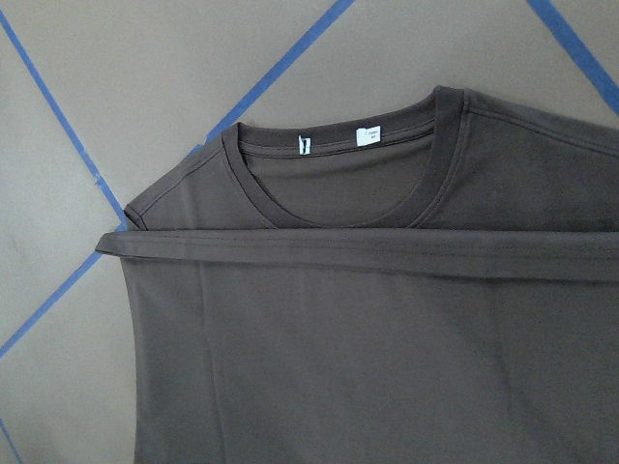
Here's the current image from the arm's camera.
the depth at pixel x=583, y=189?
11.2 in from the camera.

Can you tell how far pixel x=515, y=273 is from the camera?
Roughly 12.1 in.

What distance separates pixel x=184, y=354 from the camera?
The depth is 17.6 in.

From the camera, how far is pixel x=344, y=131?
I'd estimate 13.6 in.

Guess how far pixel x=130, y=103 is from the lens.
Close to 17.1 in.

Guess how far pixel x=326, y=440 is from the lens.
Pixel x=326, y=440 sits about 15.4 in away.

